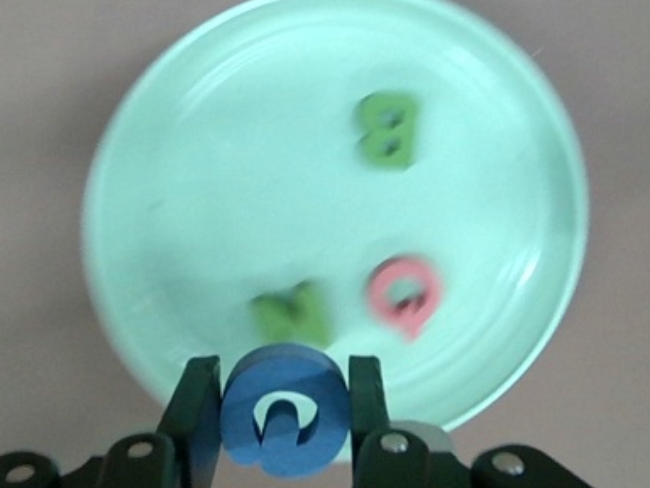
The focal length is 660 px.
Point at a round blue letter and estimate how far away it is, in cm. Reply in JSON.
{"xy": [281, 419], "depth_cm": 14.9}
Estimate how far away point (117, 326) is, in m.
0.261
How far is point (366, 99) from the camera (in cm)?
27.0
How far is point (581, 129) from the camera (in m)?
0.284
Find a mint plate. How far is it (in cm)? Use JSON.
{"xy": [239, 134], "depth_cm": 27.2}
